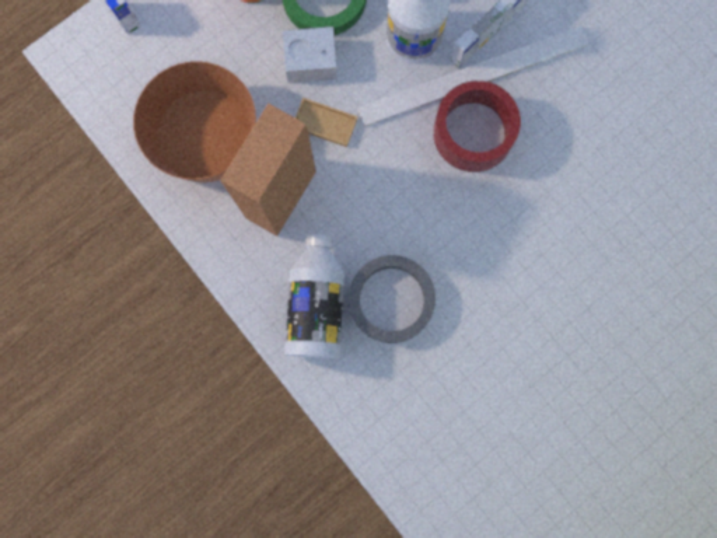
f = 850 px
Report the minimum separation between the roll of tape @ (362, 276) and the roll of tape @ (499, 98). About 5.1 in
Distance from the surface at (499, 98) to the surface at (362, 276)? About 10.4 in
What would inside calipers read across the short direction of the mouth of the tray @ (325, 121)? About 1.3 in
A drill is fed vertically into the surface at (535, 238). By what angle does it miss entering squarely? About 0°
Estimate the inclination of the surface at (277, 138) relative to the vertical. About 90°
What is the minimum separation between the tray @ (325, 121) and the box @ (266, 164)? About 1.3 in
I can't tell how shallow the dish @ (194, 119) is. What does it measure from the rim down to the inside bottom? About 2.4 in
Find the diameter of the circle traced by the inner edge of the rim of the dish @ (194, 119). About 5.5 in
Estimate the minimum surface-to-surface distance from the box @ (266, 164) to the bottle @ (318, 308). About 1.4 in
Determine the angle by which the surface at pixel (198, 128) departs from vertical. About 90°
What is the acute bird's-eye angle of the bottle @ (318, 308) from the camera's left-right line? About 87°
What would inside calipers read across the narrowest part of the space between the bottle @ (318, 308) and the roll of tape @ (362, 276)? About 0.3 in
